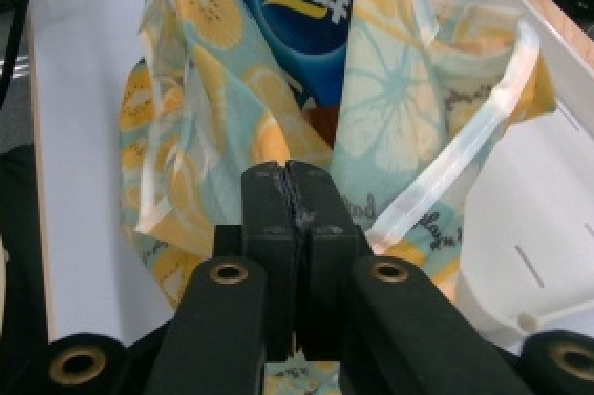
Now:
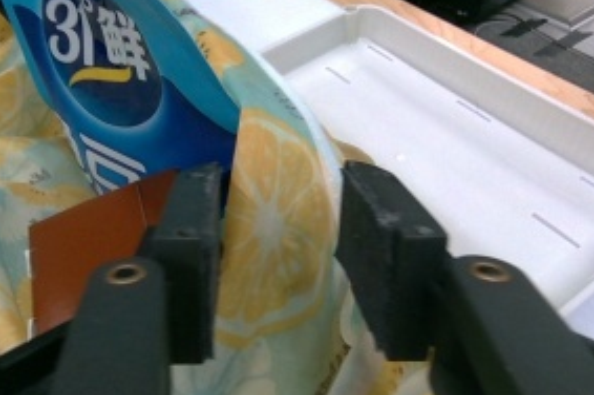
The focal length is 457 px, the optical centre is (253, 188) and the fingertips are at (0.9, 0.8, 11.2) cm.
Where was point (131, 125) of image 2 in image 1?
[306, 52]
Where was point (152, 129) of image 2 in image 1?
[325, 61]
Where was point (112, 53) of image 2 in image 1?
out of view
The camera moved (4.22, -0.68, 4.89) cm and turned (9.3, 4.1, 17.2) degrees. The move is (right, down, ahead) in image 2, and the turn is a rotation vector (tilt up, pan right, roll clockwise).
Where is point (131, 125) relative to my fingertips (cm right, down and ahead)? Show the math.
In image 1: (306, 52)
Lens distortion: small
Corrected for the turn = (306, 52) rotated by (-9.3, -4.1, -17.2) degrees = (242, 125)
Disparity in x = 242 - 131 = 111 px
Pixels from centre = 242 - 253 = -11 px
Depth = (focal length * move right - pixels from centre * move ahead) / disparity = (457 * 4.22 - (-11) * 4.89) / 111 = (1928.54 - (-53.79)) / 111 = 1982.33 / 111 = 17.9 cm
Right of the camera = (x - centre x) * depth / focal length = (131 - 253) * 17.9 / 457 = -4.8 cm
Down from the camera = (y - centre y) * depth / focal length = (125 - 188) * 17.9 / 457 = -2.5 cm
Offset = (right, down, depth) - fingertips = (-4.8, -2.5, 17.9) - (0.9, 0.8, 11.2) = (-5.7, -3.3, 6.7) cm
Would the fingertips close on that exact spot? no
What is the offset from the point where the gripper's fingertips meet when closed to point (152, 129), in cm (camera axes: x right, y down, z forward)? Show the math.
In image 1: (325, 61)
Lens distortion: small
Corrected for the turn = (325, 61) rotated by (-9.3, -4.1, -17.2) degrees = (262, 128)
Disparity in x = 262 - 152 = 110 px
Pixels from centre = 262 - 253 = 9 px
Depth = (focal length * move right - pixels from centre * move ahead) / disparity = (457 * 4.22 - 9 * 4.89) / 110 = (1928.54 - 44.01) / 110 = 1884.53 / 110 = 17.1 cm
Right of the camera = (x - centre x) * depth / focal length = (152 - 253) * 17.1 / 457 = -3.8 cm
Down from the camera = (y - centre y) * depth / focal length = (129 - 188) * 17.1 / 457 = -2.2 cm
Offset = (right, down, depth) - fingertips = (-3.8, -2.2, 17.1) - (0.9, 0.8, 11.2) = (-4.7, -3.0, 5.9) cm
Would the fingertips close on that exact spot? no
